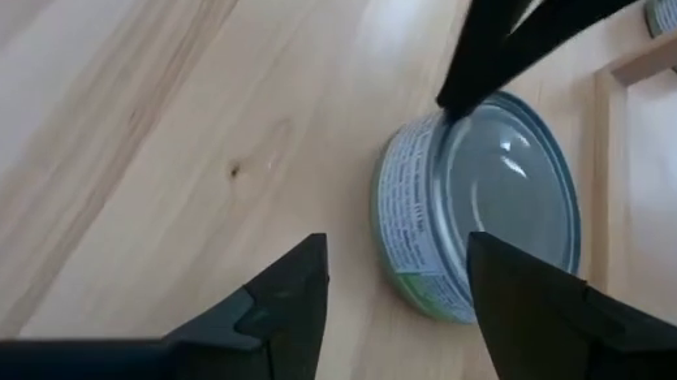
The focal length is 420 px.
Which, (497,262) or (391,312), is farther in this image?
(391,312)

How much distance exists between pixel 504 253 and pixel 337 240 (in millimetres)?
77

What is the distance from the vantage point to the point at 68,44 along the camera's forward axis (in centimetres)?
13.5

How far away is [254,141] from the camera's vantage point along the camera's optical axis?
15.3cm

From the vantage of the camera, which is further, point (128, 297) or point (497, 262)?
point (128, 297)

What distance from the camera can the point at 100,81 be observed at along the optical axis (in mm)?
136

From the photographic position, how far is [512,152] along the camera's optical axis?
0.157 m

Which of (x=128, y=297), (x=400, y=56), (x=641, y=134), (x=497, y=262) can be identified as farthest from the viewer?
(x=641, y=134)

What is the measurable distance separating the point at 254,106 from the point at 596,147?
209mm

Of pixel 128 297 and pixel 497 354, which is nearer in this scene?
pixel 497 354

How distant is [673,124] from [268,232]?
0.322m

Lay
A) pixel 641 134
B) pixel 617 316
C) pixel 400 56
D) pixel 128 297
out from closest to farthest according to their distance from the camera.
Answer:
pixel 617 316 → pixel 128 297 → pixel 400 56 → pixel 641 134

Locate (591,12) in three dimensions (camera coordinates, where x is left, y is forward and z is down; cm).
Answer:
(-6.4, 10.4, -4.5)

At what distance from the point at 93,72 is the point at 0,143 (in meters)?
0.033

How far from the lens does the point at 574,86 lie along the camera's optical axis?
0.259 metres

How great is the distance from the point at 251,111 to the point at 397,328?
9.6 centimetres

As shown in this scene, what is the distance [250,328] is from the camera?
6.1cm

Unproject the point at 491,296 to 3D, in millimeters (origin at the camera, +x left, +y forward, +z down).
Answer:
(-32, 88, 22)

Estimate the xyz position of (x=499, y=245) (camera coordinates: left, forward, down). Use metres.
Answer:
(-0.036, 0.093, 0.012)

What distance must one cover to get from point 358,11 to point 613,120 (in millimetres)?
180

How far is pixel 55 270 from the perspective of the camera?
116 millimetres

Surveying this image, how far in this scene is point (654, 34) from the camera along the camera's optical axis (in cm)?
32.7

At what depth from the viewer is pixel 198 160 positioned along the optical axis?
0.142 meters
